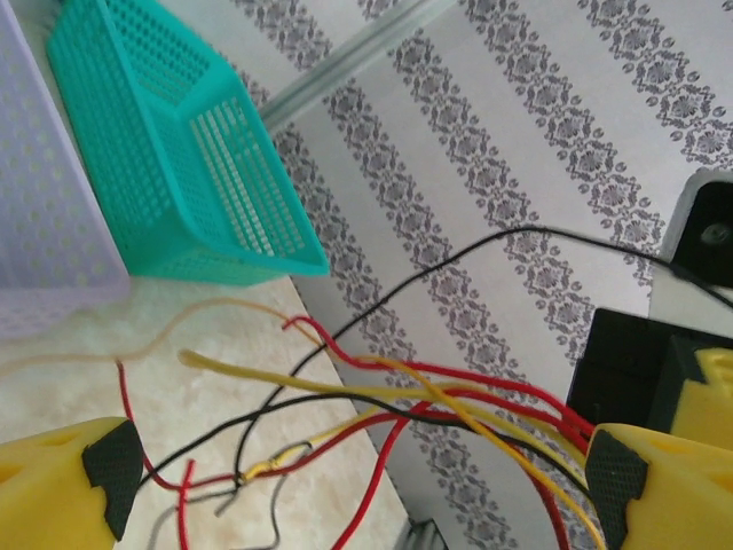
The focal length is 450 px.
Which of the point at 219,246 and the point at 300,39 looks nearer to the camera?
the point at 219,246

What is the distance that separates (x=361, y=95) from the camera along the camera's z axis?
766 millimetres

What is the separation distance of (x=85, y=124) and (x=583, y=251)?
637 millimetres

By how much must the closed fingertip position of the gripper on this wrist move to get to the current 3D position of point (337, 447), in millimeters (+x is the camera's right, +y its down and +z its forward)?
(-28, 182, 482)

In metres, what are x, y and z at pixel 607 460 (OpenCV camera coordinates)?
(0.048, 0.035, 0.087)

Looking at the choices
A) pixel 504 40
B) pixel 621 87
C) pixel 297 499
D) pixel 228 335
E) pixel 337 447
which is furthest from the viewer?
pixel 504 40

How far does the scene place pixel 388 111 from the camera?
75.0 cm

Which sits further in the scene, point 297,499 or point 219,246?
point 297,499

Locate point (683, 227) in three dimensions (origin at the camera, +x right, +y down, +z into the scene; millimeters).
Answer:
(125, -20, 171)

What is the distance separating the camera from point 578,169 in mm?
656

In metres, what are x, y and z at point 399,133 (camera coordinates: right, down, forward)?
(0.067, -0.240, 0.744)

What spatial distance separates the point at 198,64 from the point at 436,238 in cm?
42.5

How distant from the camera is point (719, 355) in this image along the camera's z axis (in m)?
0.15

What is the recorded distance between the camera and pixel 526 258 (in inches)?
26.69

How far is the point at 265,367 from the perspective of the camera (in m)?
0.53

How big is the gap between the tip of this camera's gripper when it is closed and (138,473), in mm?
48

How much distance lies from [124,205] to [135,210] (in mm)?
17

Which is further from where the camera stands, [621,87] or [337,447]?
[621,87]

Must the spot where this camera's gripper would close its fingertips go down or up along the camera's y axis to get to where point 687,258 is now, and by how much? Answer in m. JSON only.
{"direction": "up", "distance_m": 0.042}

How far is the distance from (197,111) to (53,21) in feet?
0.64

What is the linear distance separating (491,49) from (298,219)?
16.35 inches

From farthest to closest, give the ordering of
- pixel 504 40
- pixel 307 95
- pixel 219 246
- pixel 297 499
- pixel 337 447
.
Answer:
1. pixel 307 95
2. pixel 504 40
3. pixel 337 447
4. pixel 297 499
5. pixel 219 246

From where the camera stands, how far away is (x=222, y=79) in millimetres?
632

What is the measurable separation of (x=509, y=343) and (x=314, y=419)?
0.32 m

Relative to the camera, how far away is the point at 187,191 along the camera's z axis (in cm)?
56.5

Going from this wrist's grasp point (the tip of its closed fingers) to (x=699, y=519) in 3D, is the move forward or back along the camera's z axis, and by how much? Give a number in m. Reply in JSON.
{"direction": "back", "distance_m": 0.029}

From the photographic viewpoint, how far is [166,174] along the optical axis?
348 millimetres
